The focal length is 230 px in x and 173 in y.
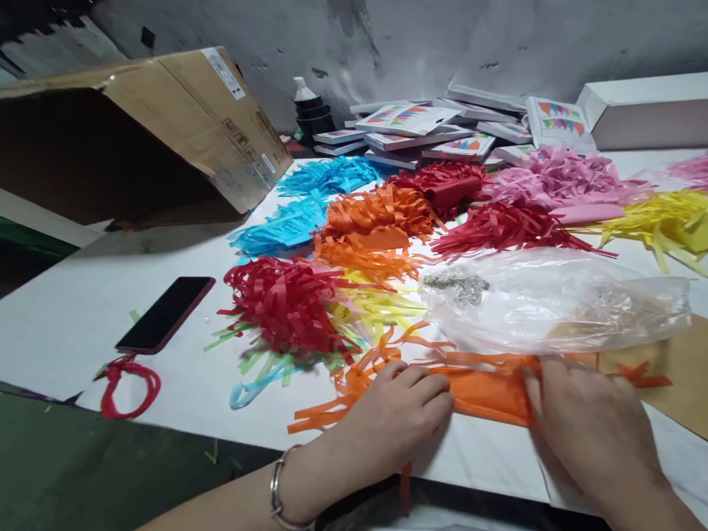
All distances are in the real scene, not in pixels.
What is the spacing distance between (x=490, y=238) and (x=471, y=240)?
0.114 ft

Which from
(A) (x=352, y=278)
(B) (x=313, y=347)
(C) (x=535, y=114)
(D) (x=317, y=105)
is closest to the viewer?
(B) (x=313, y=347)

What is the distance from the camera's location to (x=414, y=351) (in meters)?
0.301

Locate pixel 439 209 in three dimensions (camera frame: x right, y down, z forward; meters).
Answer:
(0.166, -0.144, 0.423)

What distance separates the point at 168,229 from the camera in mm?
708

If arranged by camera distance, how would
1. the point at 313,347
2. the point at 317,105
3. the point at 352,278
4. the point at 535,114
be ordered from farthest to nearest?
the point at 317,105
the point at 535,114
the point at 352,278
the point at 313,347

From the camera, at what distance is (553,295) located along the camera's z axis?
11.29 inches

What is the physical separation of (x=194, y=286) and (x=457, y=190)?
545mm

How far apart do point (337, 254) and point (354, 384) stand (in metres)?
0.238

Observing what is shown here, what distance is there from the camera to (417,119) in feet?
1.801

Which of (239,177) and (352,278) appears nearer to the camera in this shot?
(352,278)

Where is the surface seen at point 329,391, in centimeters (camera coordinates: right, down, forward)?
(-2.7, 20.8, 30.6)

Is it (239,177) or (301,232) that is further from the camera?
(239,177)

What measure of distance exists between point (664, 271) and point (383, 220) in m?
0.455

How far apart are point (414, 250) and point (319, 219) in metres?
0.220

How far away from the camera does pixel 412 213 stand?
436mm

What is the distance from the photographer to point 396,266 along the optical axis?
38.5cm

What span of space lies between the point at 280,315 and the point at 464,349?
9.35 inches

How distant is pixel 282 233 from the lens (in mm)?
491

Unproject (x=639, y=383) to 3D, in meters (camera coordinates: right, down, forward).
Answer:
(0.309, 0.172, 0.197)

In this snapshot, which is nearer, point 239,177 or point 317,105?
point 239,177

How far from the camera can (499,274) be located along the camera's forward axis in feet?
1.070

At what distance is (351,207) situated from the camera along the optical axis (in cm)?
45.4
